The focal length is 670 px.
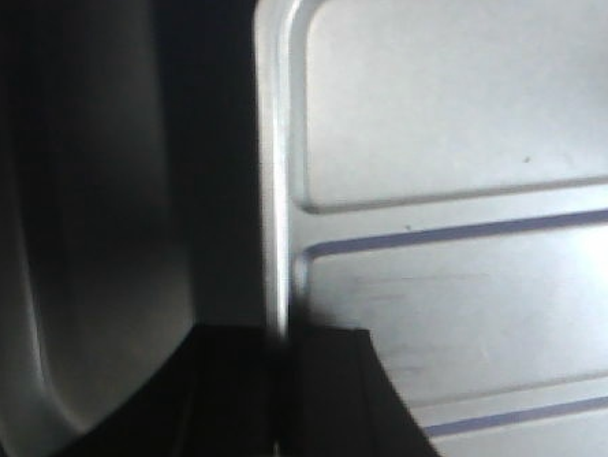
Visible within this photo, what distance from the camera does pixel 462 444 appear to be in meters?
0.14

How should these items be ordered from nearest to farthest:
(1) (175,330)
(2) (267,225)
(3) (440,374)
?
(2) (267,225) → (3) (440,374) → (1) (175,330)

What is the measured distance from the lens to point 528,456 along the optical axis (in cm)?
14.7

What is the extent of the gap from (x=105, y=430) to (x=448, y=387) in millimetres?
81

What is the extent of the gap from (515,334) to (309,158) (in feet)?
0.18

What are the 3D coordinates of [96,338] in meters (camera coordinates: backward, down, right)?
(-0.175, 0.029, -0.055)

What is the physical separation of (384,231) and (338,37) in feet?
0.12

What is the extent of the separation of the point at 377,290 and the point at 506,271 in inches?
1.00

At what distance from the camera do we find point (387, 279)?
0.13 m

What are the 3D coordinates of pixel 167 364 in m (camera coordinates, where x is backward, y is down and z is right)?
(-0.097, 0.020, -0.020)

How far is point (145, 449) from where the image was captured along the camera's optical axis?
73mm

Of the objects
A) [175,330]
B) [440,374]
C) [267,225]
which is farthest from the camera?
[175,330]

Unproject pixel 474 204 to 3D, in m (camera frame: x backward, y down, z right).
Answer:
(-0.125, -0.004, 0.031)

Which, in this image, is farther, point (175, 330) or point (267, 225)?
point (175, 330)

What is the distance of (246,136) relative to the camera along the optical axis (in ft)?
0.50

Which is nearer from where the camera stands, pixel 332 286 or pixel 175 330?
pixel 332 286

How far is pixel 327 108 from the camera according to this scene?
0.12 metres

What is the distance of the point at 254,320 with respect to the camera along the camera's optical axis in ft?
0.55

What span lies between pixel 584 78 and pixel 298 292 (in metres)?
0.06

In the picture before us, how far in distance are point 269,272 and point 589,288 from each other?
6.6 cm

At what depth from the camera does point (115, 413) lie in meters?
0.08

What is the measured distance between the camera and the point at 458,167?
0.12 m

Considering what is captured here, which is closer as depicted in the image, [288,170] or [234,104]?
[288,170]
